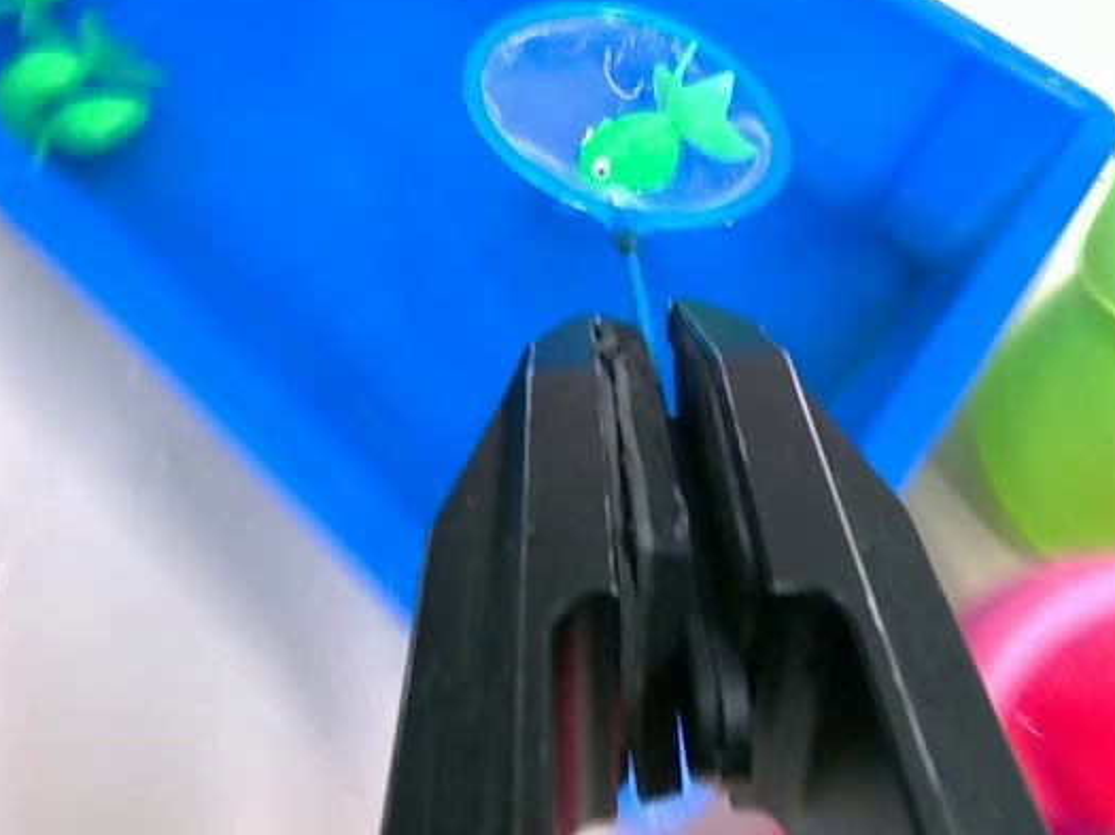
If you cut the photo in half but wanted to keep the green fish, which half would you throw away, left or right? right
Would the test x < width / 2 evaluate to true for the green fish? yes
